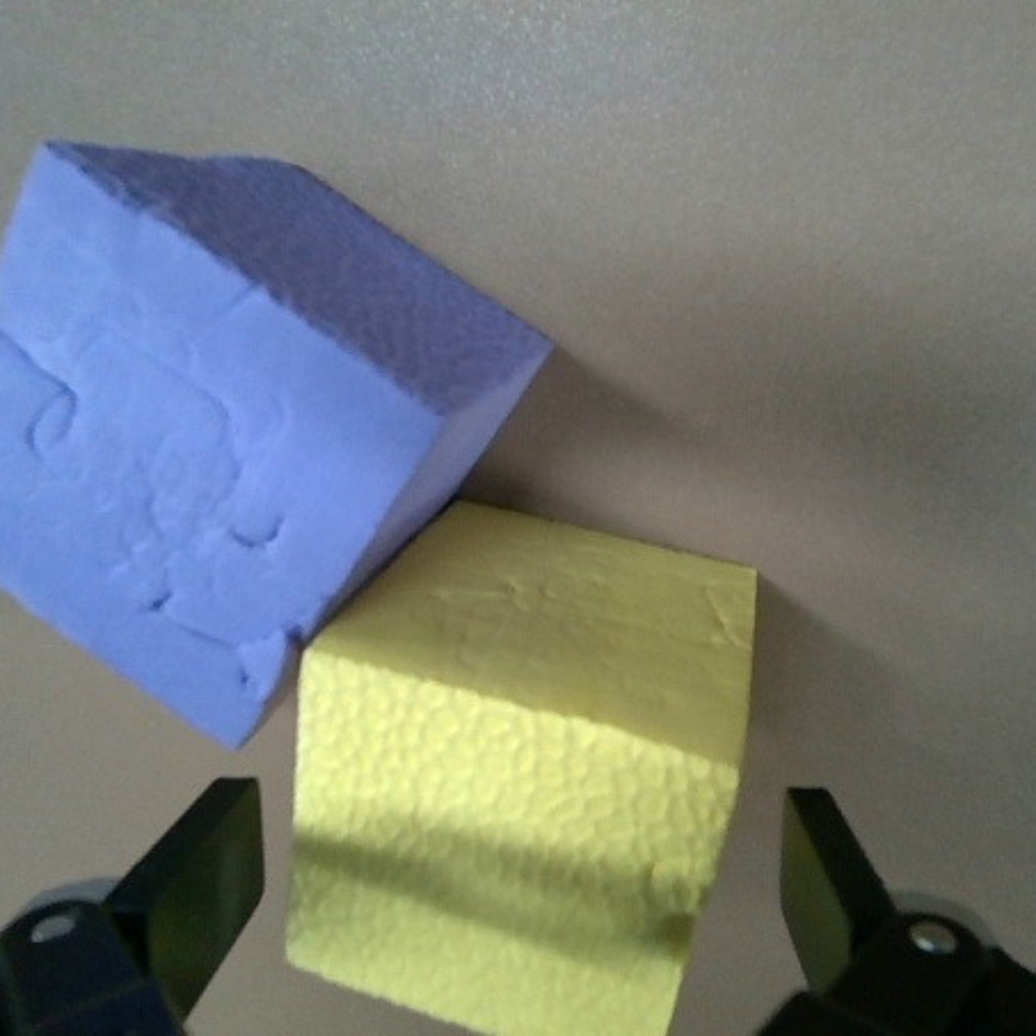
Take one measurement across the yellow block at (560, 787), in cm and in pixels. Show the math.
Real size ~ 5.9 cm
Edge pixels: (299, 726), (728, 827)
Apparent size = sqrt((728 - 299)**2 + (827 - 726)**2) = 441 px
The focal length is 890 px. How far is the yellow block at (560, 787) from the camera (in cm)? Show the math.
Distance = focal length * real size / apparent size = 890 * 5.9 / 441 = 11.9 cm
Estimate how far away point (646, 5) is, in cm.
13.8
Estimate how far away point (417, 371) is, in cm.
11.2
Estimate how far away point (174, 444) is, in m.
0.113
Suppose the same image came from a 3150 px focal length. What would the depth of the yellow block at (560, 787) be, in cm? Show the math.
Distance = focal length * real size / apparent size = 3150 * 5.9 / 441 = 42.1 cm
